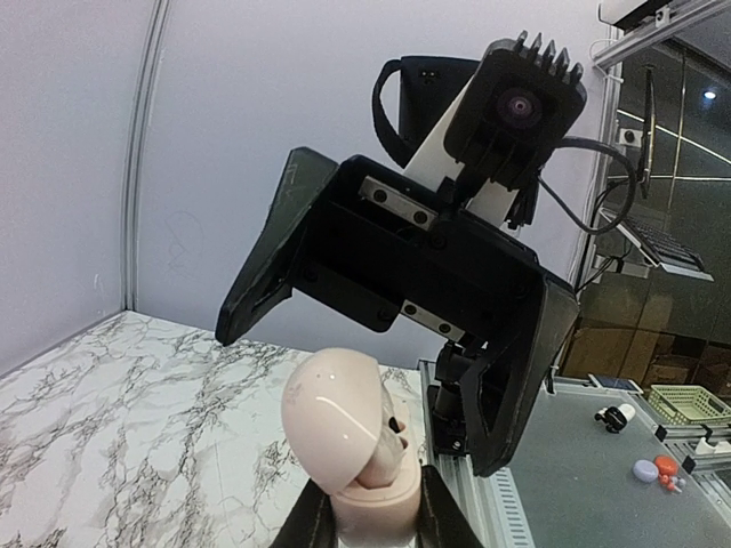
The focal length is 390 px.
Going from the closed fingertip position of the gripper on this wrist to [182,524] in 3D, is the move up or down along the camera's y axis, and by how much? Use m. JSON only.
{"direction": "down", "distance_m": 0.205}

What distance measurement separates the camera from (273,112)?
2.387ft

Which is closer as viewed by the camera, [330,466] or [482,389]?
[330,466]

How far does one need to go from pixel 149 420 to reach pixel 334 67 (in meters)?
0.714

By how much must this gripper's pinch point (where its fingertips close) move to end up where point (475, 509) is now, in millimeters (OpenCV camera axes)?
(129, 235, 323)

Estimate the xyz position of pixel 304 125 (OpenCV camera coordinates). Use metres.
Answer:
(-0.138, -0.316, 0.729)

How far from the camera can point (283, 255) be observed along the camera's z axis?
129 millimetres

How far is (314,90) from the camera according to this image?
0.710m

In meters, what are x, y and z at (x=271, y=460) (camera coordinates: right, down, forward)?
(-0.132, 0.234, 0.455)

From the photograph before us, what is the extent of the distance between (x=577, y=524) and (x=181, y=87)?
109.0 cm

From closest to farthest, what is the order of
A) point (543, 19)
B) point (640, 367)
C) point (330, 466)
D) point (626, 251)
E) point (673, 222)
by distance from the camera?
point (330, 466)
point (543, 19)
point (626, 251)
point (673, 222)
point (640, 367)

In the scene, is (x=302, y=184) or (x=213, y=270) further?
(x=213, y=270)

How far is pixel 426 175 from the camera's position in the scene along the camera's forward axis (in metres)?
0.170

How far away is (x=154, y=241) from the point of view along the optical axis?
81.8 cm

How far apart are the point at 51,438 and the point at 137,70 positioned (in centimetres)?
78.1

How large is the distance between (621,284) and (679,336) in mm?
823

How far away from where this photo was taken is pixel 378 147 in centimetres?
72.8

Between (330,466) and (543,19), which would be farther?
(543,19)

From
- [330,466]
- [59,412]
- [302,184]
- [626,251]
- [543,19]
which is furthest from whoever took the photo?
[626,251]

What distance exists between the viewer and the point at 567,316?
0.138 metres

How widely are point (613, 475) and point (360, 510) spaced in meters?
0.629

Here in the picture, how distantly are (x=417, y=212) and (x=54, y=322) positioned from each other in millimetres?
793

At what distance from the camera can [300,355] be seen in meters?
0.760

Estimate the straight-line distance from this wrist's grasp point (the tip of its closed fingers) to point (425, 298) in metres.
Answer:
0.100

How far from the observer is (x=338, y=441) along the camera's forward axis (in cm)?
6.8

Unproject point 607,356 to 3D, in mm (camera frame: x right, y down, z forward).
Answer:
(1783, 574, 2528)

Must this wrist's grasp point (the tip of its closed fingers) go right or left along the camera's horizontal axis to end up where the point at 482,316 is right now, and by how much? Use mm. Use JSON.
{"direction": "right", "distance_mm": 51}
